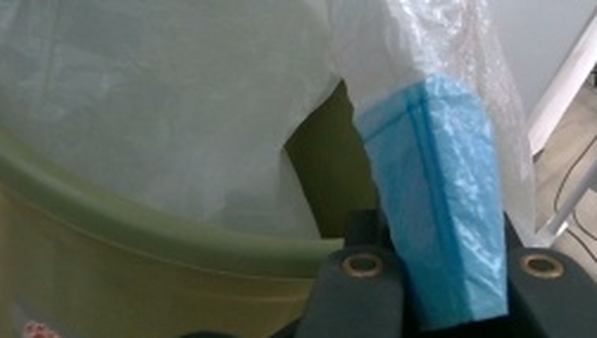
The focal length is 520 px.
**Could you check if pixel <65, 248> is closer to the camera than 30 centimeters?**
yep

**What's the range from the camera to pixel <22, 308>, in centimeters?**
20.1 centimeters

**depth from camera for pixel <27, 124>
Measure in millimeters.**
167 millimeters

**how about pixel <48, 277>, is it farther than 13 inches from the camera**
nope

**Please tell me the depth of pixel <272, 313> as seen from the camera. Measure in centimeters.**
17.9 centimeters

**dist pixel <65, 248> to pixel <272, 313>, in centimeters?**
6.7 centimeters

